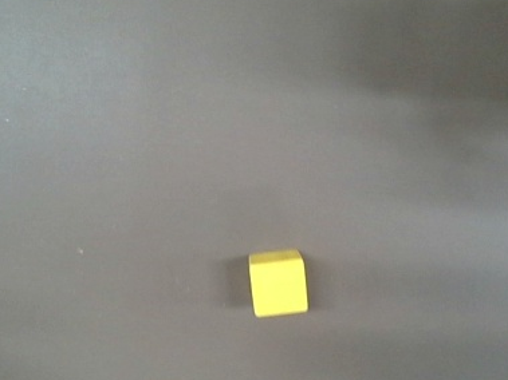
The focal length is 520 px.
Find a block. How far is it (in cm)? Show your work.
Location: (276, 273)
Edges: (275, 252), (281, 315)
Size in the image = sqrt((281 - 275)^2 + (315 - 252)^2) = 63 px
Actual size: about 5.9 cm
Depth = focal length * actual size / size in the image = 520 * 5.9 / 63 = 48.7 cm
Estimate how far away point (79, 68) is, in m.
0.489
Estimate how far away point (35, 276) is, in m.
0.527
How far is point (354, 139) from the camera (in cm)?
49.8
